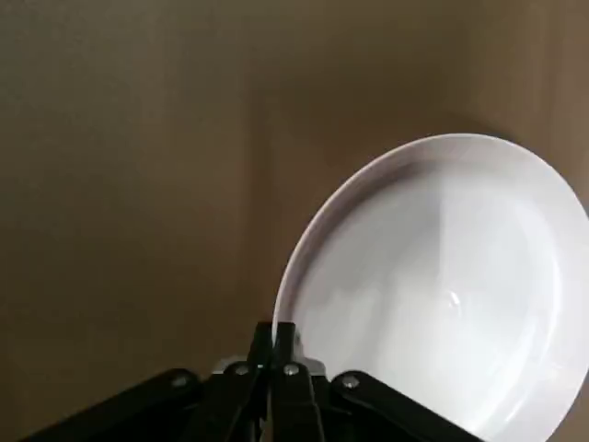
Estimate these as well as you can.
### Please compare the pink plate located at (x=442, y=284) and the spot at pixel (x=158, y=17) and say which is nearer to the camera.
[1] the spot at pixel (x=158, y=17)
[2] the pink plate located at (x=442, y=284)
1

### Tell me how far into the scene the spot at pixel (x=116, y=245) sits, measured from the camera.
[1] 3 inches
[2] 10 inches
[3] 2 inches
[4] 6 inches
4

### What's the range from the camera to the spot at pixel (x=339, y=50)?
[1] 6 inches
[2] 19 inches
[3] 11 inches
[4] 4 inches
1

